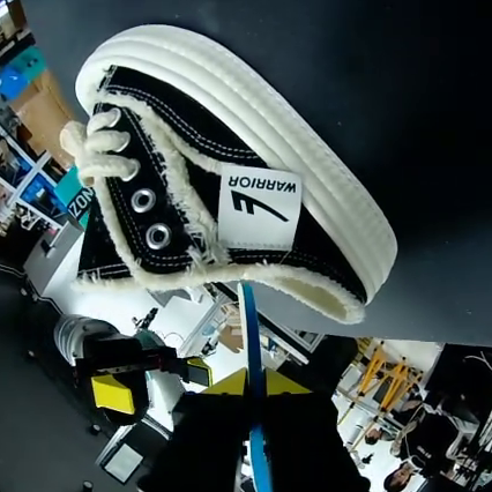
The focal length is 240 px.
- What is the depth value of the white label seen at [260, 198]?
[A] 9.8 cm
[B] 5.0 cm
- [A]
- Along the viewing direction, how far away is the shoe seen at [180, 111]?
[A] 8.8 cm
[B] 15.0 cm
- [A]
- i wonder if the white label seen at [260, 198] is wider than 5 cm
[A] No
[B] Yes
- [A]
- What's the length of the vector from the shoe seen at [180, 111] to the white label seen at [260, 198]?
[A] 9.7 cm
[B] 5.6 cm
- [B]
